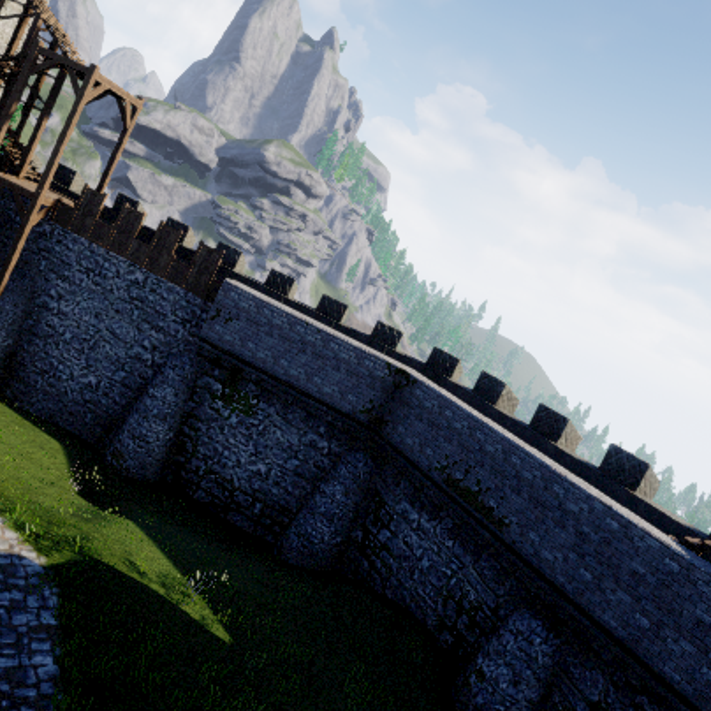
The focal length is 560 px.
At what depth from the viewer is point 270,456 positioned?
2360 centimetres

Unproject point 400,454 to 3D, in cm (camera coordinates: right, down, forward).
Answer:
(156, 349, 2136)

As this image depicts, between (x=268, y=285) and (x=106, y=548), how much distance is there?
14409 mm

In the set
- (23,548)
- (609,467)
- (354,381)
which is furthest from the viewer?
(354,381)

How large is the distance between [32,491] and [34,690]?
27.3ft

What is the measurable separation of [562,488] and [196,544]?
11.8 m

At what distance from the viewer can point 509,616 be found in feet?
56.2

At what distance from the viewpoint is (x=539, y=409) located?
22487 millimetres

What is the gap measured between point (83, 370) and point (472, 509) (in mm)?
17065

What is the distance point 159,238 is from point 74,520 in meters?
11.8

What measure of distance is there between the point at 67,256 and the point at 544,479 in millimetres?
20889

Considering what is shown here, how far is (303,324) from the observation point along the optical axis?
22361mm

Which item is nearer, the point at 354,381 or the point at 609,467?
the point at 609,467

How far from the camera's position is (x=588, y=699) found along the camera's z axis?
1566 cm

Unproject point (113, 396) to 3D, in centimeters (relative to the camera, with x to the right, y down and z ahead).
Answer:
(-1057, 170, 2421)

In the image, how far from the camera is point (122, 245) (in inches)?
922

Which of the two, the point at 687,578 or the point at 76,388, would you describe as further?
the point at 76,388

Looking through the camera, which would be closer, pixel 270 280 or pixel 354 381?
pixel 354 381

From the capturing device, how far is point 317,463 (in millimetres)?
23370

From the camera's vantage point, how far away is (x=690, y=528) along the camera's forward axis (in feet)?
59.1

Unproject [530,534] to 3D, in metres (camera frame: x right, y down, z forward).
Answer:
(4.87, 4.91, 17.08)

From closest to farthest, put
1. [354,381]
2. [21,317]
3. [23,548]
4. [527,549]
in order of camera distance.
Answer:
[23,548] → [527,549] → [354,381] → [21,317]

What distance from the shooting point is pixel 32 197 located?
22451 mm
